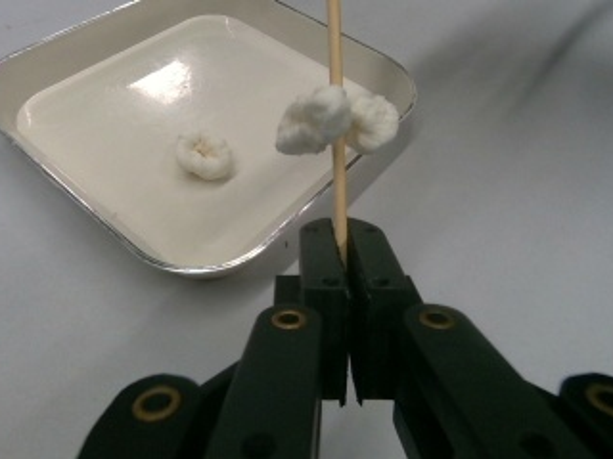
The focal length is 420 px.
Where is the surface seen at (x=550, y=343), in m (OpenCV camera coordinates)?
(0.086, 0.040, 0.148)

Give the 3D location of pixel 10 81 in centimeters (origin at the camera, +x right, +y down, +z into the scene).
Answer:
(-13.0, -6.5, 17.7)

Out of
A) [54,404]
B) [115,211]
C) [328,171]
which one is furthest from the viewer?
[328,171]

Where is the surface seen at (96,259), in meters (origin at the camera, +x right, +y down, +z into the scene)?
(-0.076, 0.011, 0.148)

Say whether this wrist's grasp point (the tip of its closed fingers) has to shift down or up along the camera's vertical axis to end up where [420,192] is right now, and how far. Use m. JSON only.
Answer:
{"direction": "up", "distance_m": 0.024}

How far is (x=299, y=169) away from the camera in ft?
0.59

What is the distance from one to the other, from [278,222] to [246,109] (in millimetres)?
68

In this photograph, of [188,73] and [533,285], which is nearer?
[533,285]

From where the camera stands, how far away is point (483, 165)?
0.640 ft

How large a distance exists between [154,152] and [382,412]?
5.33 inches

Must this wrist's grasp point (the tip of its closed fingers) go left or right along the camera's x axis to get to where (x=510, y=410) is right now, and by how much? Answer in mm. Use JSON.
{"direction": "right", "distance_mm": 19}

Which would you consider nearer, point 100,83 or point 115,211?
point 115,211

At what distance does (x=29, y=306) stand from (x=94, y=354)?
3.0 centimetres

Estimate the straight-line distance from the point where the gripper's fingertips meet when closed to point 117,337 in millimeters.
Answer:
75

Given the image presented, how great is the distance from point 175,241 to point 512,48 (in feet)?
0.76

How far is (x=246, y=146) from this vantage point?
0.18 metres

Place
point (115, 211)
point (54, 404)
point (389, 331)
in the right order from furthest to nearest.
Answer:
point (115, 211), point (54, 404), point (389, 331)

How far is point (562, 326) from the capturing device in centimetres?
15.2

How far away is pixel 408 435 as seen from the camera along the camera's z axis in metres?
0.07

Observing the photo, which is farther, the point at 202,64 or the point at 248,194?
the point at 202,64

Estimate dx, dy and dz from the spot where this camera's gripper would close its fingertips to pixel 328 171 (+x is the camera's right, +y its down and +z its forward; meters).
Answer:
(0.003, -0.033, 0.067)

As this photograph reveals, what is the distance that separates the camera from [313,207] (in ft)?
0.51

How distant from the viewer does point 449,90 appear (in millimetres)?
225

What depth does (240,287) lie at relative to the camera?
0.485ft

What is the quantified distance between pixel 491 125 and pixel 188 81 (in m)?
0.15

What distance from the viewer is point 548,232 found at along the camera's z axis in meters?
0.18

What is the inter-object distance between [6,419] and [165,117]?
0.13 m
